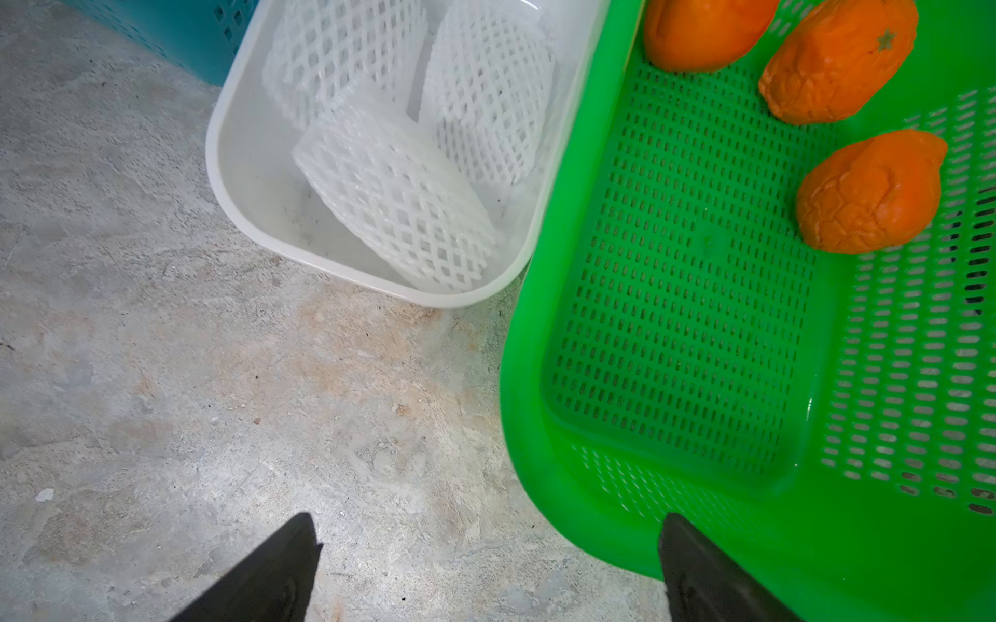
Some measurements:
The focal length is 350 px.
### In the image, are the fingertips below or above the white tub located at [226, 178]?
In the image, the fingertips are below the white tub located at [226, 178].

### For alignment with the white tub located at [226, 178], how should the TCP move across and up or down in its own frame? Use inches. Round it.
You'd move 5 inches to the left and 3 inches up.

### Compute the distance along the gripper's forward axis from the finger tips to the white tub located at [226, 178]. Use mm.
Around 112 millimeters.

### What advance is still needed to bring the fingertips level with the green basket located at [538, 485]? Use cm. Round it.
Around 3 centimeters.

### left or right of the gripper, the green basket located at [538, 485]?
Right.

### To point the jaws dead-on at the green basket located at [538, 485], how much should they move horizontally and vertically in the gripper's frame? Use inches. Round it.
Right by 1 inch, down by 1 inch.

